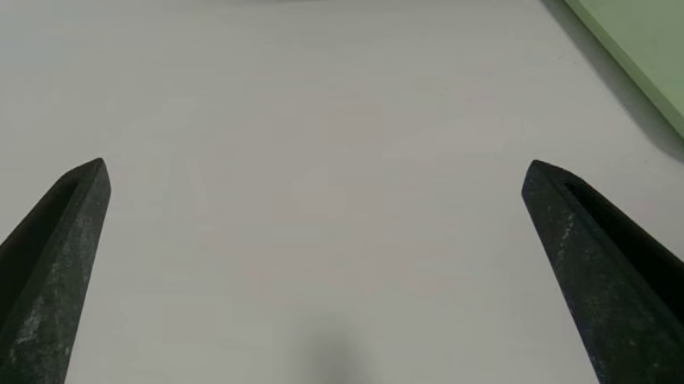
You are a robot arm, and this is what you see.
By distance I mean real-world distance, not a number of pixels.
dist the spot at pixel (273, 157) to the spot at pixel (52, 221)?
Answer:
Straight line: 194 mm.
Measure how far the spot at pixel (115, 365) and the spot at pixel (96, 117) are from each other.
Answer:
Around 167 mm, point to point.
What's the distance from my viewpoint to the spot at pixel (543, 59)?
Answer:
Around 341 mm.
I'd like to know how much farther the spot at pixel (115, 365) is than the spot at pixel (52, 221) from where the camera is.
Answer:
The spot at pixel (115, 365) is 109 mm farther back.
